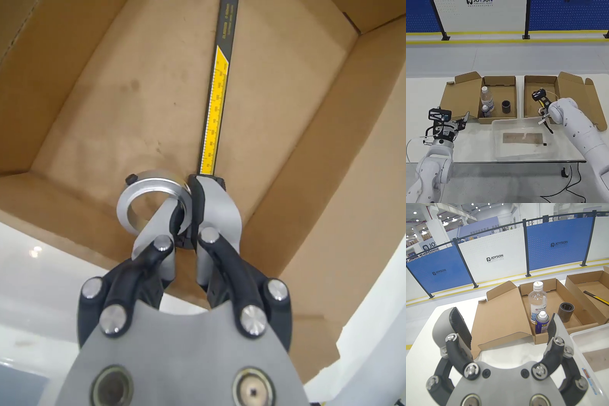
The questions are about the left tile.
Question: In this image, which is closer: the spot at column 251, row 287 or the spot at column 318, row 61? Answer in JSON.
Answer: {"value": "spot at column 251, row 287"}

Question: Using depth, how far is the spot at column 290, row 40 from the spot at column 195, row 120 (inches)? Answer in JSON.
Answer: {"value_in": 4.8}

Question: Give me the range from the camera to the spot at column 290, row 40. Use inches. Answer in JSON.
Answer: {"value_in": 6.6}

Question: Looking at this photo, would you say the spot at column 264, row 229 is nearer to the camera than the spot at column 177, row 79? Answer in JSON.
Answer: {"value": false}

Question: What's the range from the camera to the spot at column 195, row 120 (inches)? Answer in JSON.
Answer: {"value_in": 6.4}

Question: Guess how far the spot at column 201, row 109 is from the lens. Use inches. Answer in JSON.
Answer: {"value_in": 6.4}

